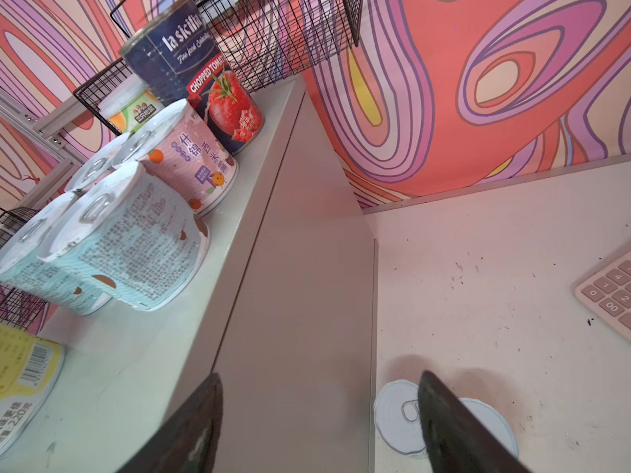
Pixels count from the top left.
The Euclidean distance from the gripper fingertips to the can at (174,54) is 239mm.
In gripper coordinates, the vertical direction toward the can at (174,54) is up.
